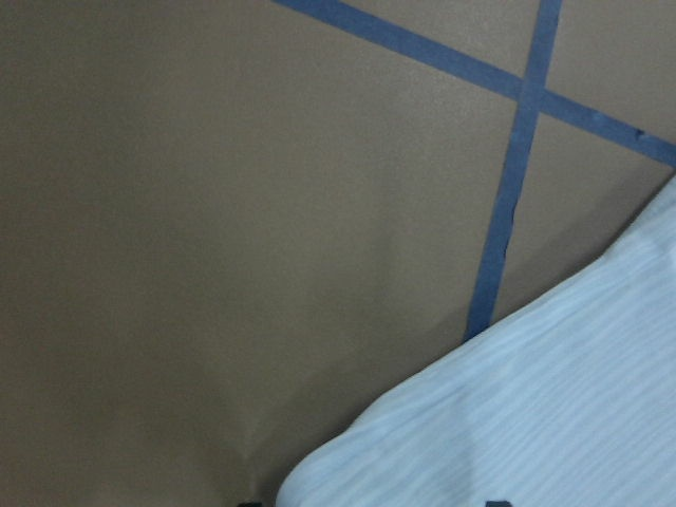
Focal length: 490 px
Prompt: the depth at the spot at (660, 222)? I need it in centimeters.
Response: Roughly 18.9 centimeters

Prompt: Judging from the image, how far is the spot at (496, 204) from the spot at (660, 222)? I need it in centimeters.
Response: Roughly 6.6 centimeters

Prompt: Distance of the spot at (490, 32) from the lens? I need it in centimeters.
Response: Roughly 18.5 centimeters

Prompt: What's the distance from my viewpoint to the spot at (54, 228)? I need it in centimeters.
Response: Roughly 14.7 centimeters

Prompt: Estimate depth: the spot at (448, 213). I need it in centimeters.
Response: Roughly 17.9 centimeters

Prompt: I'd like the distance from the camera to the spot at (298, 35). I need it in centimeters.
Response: Roughly 16.9 centimeters

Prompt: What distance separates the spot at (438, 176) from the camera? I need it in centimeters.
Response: Roughly 17.9 centimeters

